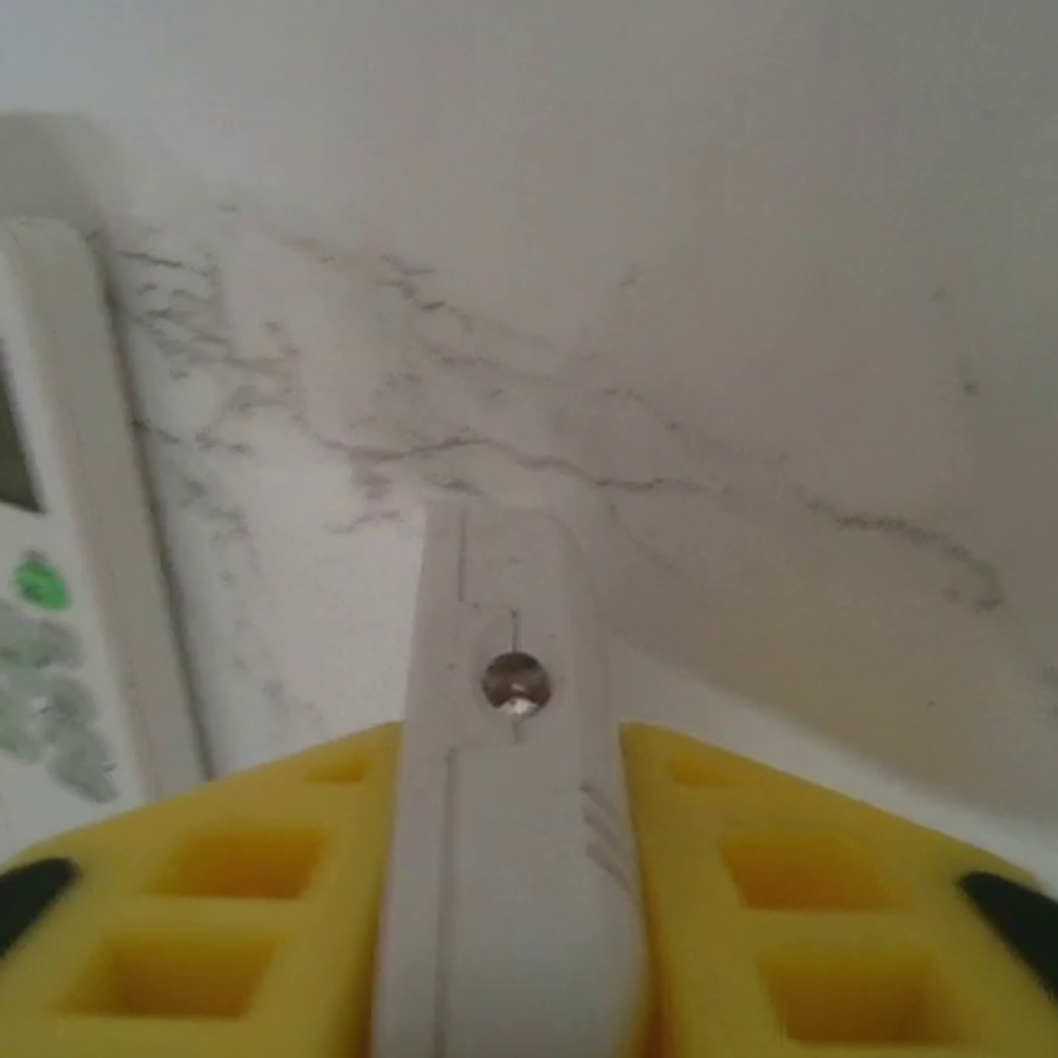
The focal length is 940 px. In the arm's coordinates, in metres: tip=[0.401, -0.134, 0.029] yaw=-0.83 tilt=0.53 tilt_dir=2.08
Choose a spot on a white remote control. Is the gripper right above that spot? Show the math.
White remote control: pixel (8, 484)
Going straight down, the gripper lands at: (599, 682)
Offset right in the image ~ -0.090 m
Offset up in the image ~ 0.009 m
Image right, in the arm's axes = (cos(yaw), sin(yaw)) = (cos(-0.83), sin(-0.83)) = (0.675, -0.738)
Image up, in the arm's axes = (-sin(yaw), cos(yaw)) = (0.738, 0.675)
Move = offset right * image right + offset up * image up = -0.090 * (0.675, -0.738) + 0.009 * (0.738, 0.675) = (-0.054, 0.072) m
Goal = tip + move = (0.401, -0.134) + (-0.054, 0.072) = (0.347, -0.062) m
Length of the move = sqrt((-0.054)**2 + 0.072**2) = 0.090 m
Lined up (within 0.02 m)? 0.090 >= 0.02, so no
